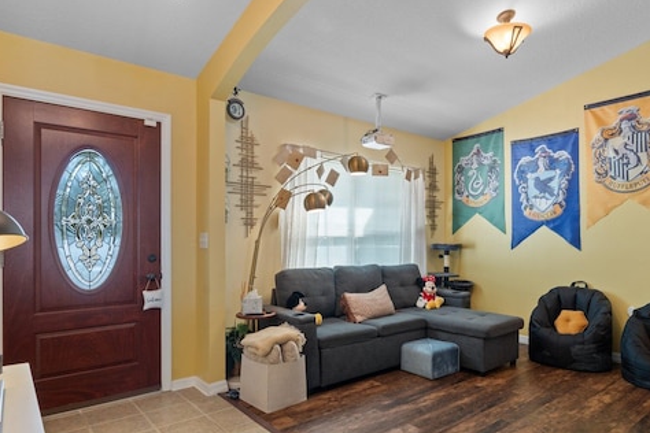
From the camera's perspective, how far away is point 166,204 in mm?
3513

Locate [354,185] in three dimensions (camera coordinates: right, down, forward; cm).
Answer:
(36, -35, 491)

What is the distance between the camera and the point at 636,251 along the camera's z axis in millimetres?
3867

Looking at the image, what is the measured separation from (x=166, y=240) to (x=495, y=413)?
287 centimetres

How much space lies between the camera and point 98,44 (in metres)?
3.17

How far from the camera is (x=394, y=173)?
209 inches

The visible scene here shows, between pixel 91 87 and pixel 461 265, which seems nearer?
pixel 91 87

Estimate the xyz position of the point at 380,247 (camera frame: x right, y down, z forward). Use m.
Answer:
(0.70, 0.39, 5.12)

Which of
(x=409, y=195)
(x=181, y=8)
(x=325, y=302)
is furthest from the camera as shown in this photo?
(x=409, y=195)

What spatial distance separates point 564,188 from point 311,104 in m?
2.93

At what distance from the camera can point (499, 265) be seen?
16.6ft

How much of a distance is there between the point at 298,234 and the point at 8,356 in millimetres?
2430

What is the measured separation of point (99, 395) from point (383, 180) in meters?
3.59

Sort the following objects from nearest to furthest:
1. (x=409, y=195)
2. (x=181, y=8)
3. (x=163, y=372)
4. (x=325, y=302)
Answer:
(x=181, y=8) → (x=163, y=372) → (x=325, y=302) → (x=409, y=195)

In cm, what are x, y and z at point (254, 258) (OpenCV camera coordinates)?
(-65, 40, 400)

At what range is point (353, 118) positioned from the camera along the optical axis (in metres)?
4.94

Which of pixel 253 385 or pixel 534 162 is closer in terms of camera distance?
pixel 253 385

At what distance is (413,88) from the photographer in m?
4.34

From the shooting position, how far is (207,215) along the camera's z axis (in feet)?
11.4

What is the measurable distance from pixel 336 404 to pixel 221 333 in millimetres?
1120

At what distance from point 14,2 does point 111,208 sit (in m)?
1.36

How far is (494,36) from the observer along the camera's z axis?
3.18m

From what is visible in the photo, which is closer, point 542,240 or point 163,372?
point 163,372
